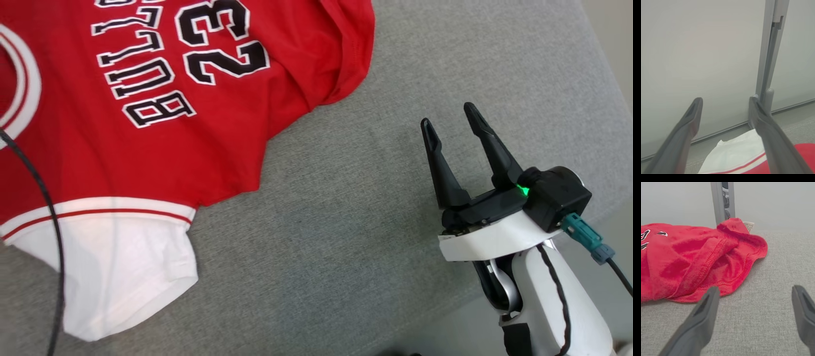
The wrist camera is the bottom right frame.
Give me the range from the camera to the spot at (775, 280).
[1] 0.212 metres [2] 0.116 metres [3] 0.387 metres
[1] 0.212 metres

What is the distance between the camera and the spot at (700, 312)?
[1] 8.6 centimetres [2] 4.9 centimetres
[1] 8.6 centimetres

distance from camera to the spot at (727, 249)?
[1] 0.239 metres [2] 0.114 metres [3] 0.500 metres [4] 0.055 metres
[1] 0.239 metres

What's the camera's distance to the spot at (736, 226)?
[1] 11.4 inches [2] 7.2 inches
[1] 11.4 inches

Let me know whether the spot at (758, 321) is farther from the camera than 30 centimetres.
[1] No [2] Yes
[1] No

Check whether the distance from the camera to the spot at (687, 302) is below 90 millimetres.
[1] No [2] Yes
[1] No

